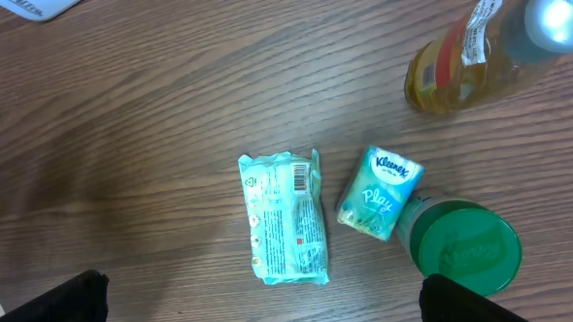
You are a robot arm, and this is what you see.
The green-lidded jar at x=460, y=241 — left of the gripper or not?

no

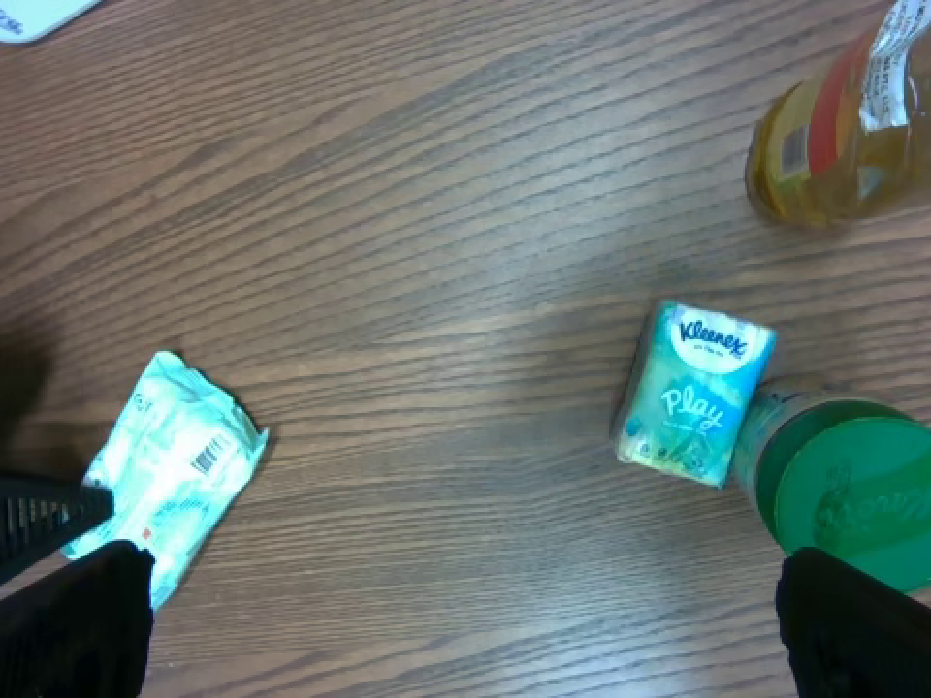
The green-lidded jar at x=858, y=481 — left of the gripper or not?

no

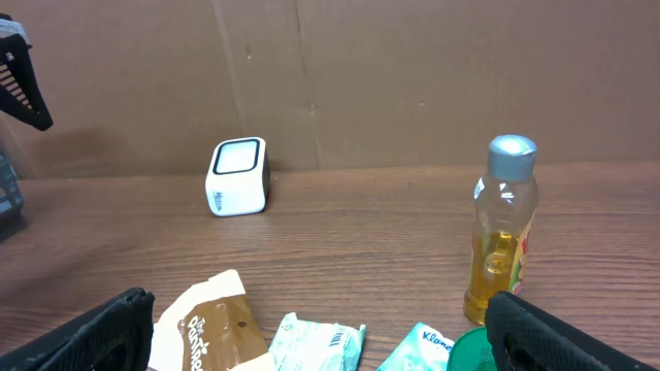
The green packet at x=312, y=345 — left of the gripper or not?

yes

